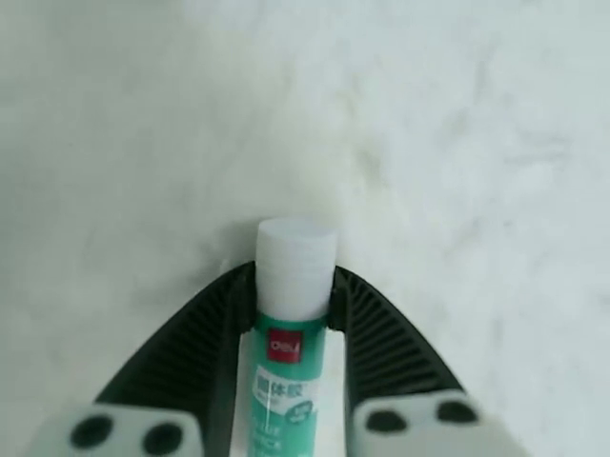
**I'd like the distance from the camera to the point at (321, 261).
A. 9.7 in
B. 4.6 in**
B

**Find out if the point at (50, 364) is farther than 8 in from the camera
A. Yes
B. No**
B

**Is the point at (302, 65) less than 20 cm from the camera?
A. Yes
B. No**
A

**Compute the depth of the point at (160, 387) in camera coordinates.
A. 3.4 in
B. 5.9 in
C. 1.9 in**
A

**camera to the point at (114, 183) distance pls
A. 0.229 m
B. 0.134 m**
B

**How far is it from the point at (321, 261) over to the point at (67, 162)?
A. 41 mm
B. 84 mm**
B

